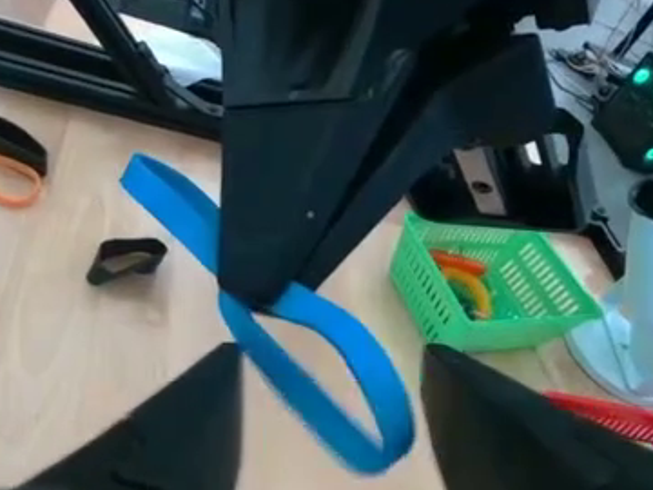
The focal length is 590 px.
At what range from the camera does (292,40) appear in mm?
114

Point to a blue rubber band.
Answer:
(289,338)

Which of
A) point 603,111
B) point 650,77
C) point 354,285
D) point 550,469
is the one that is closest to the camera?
point 550,469

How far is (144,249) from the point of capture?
39.1 cm

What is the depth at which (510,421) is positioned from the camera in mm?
77

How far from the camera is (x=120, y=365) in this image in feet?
1.12

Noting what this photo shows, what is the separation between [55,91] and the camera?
485 mm

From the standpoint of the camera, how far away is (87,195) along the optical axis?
42.8cm

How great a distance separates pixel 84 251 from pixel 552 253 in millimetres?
387

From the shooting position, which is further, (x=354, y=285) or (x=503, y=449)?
(x=354, y=285)

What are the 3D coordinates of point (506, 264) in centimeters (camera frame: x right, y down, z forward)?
(16.7, 1.8, 56.0)

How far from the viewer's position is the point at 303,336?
16.43 inches

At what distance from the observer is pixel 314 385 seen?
3.72 inches

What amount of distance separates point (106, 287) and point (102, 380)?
70 mm

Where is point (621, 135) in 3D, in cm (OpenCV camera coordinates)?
(167.5, -62.3, 349.8)

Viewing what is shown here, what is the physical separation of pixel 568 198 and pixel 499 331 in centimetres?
28.5

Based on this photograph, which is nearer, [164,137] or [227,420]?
[227,420]

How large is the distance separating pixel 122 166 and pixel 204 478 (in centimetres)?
43.4
